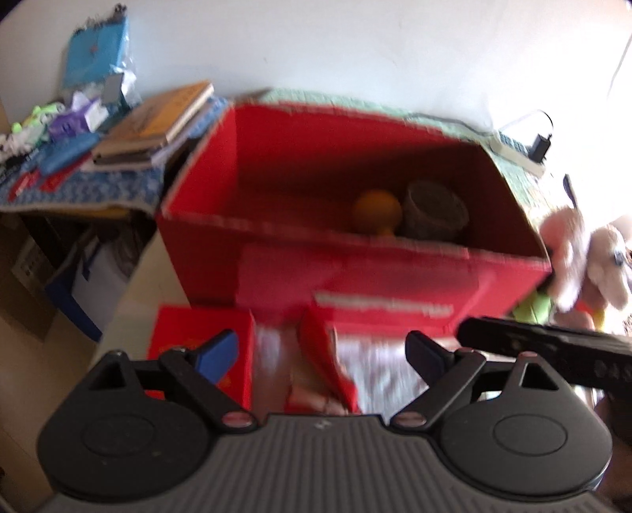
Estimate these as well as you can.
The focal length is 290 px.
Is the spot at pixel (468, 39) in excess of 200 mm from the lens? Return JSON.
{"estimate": true}
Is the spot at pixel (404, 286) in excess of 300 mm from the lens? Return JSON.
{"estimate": false}
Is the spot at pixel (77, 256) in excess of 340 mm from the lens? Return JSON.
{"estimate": true}
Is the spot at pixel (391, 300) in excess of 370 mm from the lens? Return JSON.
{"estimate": false}
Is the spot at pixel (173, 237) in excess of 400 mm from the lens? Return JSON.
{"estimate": false}
